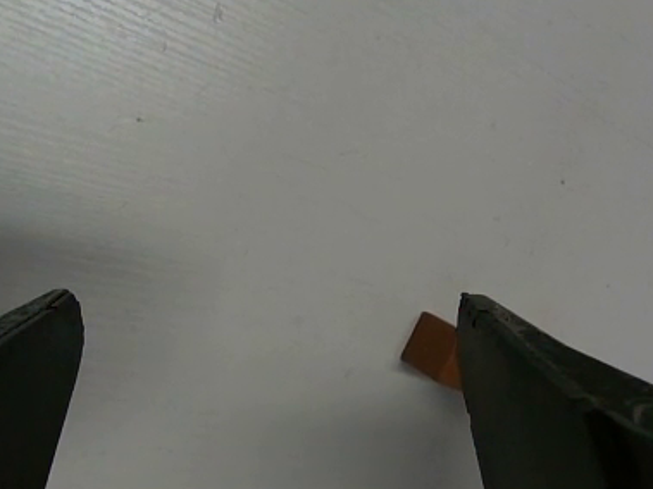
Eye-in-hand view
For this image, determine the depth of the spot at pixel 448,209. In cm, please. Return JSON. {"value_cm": 36.3}
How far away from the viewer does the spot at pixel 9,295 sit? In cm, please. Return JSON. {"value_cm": 24.8}
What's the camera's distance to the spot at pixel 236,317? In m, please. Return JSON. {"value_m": 0.307}
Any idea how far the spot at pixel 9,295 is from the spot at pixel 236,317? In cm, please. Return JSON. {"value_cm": 9.9}
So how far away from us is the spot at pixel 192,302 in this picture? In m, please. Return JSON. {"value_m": 0.292}
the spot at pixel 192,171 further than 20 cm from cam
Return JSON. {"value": true}
